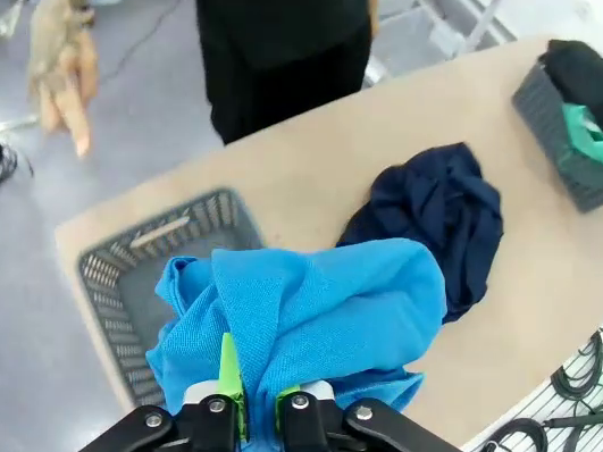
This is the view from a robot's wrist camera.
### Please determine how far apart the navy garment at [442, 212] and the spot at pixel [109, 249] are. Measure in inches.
~17.3 in

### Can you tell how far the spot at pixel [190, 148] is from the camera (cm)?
Roughly 155.6 cm from the viewpoint.

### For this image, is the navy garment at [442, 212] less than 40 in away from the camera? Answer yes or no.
yes

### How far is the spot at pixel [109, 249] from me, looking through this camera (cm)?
Maybe 46.5 cm.

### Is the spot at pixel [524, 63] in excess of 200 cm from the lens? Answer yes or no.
no

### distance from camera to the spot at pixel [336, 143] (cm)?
65.9 cm.

